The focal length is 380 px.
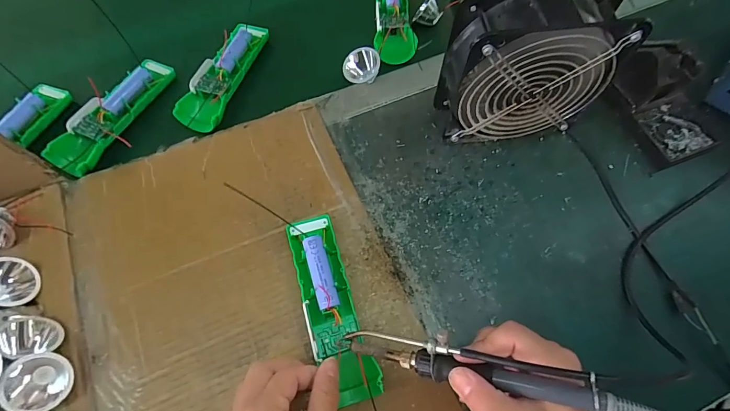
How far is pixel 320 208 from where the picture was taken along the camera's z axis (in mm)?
379

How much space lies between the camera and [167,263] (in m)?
0.352

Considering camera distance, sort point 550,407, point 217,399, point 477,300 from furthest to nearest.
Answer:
point 477,300 → point 217,399 → point 550,407

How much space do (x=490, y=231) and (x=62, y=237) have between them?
40.4 centimetres

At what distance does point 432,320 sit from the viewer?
0.344 meters

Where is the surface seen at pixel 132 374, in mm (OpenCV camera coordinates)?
(-192, 139, 315)

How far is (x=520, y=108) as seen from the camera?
0.357 metres

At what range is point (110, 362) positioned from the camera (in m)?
0.317

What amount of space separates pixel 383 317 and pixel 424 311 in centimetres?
3.9

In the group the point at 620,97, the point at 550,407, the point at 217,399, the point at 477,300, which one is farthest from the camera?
the point at 620,97

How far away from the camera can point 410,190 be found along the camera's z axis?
392 millimetres

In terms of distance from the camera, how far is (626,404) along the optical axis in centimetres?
22.2

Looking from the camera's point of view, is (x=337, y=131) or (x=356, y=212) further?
(x=337, y=131)

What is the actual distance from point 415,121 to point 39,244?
0.380m

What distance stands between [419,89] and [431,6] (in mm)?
100

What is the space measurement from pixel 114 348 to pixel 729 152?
584mm

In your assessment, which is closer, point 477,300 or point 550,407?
point 550,407

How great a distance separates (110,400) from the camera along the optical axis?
0.304 m

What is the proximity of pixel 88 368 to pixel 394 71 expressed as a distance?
406mm

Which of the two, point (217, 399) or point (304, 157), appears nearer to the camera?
point (217, 399)

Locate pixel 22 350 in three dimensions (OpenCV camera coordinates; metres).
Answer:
(-0.268, 0.114, 0.299)

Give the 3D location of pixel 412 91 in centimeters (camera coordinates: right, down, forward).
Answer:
(5.3, -12.7, 42.6)

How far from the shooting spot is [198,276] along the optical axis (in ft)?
1.150
